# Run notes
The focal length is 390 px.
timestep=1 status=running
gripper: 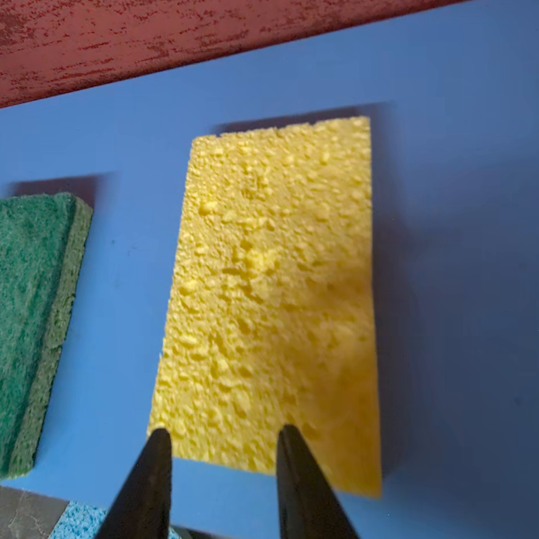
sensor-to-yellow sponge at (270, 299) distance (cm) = 14
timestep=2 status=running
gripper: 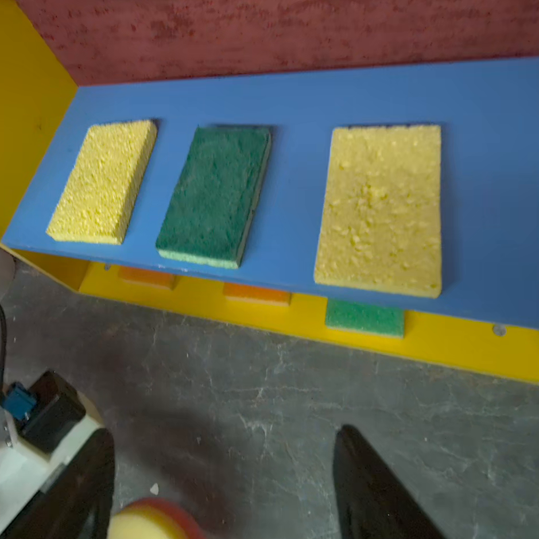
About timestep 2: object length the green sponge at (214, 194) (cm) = 12
